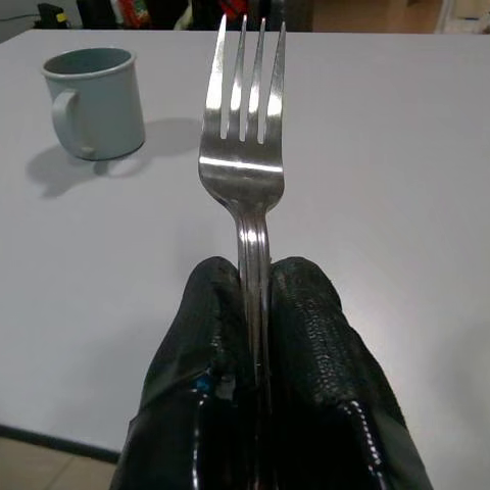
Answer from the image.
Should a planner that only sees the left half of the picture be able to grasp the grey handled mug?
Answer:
yes
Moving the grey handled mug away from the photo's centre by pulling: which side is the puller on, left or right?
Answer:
left
